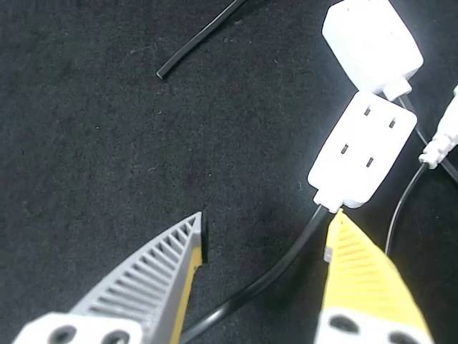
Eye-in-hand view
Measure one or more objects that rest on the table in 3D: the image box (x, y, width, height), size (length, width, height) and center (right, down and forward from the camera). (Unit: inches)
- white plastic connector: [308, 92, 108, 121]; [2.2, 1.2, 0.8]; [2.4, -0.3, 6.2] in

